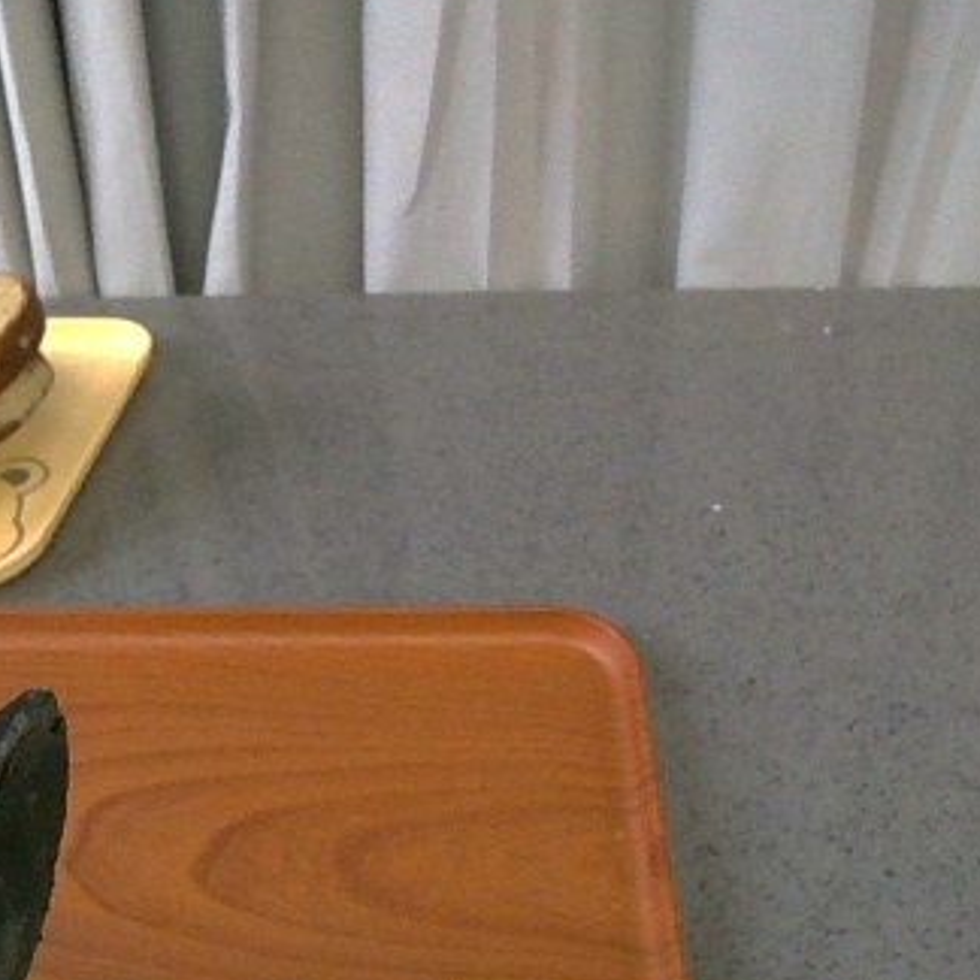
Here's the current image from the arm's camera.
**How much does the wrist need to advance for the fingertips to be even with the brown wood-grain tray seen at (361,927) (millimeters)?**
It's 162 millimeters.

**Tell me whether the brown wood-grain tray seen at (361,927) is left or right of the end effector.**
Should be left.

